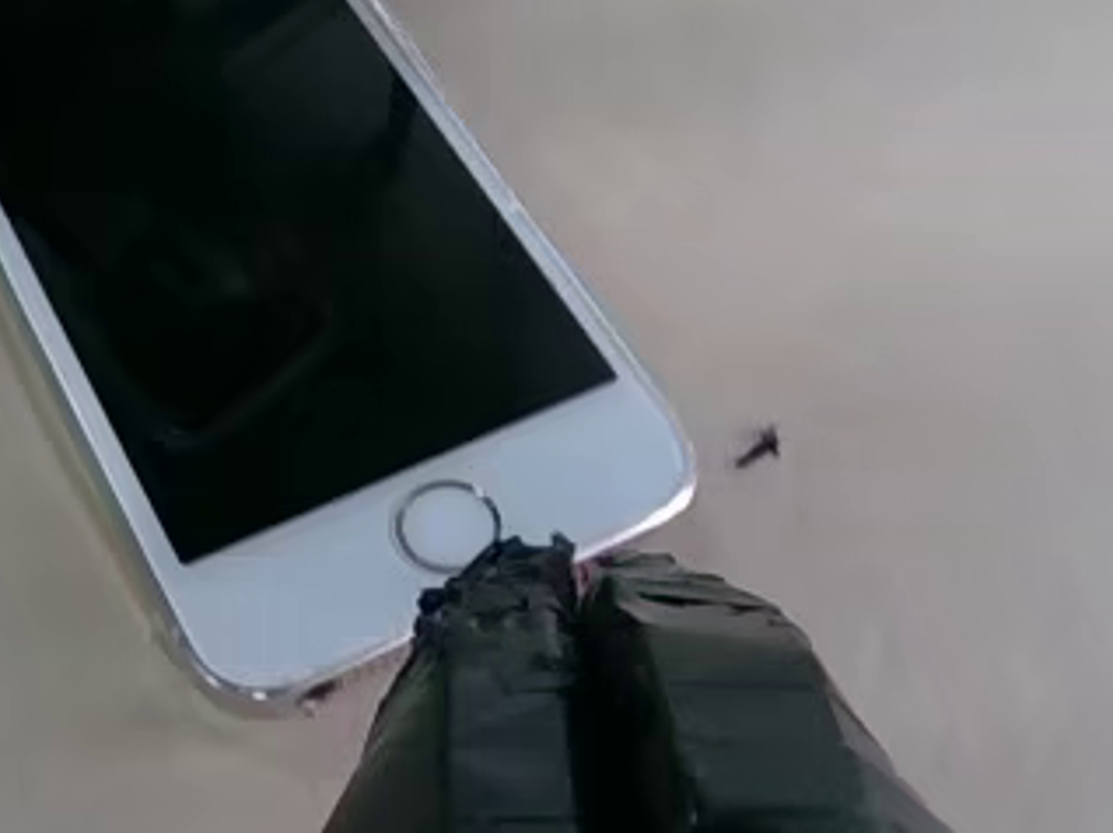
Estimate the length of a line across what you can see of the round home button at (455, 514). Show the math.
Physical size ≈ 1.0 cm
Edge pixels: (407, 551), (482, 494)
Size in pixels = √((482 - 407)² + (551 - 494)²) = 94 px
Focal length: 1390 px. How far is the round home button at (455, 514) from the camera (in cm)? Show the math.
Depth = focal length · physical size / size in pixels = 1390 · 1.0 / 94 = 14.8 cm
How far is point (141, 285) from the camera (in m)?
0.157
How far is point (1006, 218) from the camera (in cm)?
17.1
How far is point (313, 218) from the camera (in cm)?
16.4
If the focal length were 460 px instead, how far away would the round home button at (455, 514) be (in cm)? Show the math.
Depth = focal length · physical size / size in pixels = 460 · 1.0 / 94 = 4.9 cm
